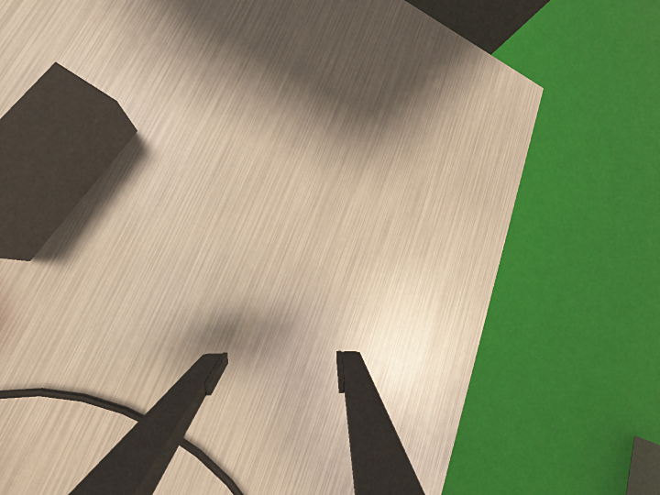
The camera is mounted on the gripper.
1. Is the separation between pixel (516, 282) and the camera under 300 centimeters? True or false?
True.
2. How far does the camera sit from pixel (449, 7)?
It's roughly 39.7 centimeters from the lens.
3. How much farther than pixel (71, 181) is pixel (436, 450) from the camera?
About 5.8 centimeters further away.
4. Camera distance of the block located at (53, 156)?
14.7 centimeters from the camera.
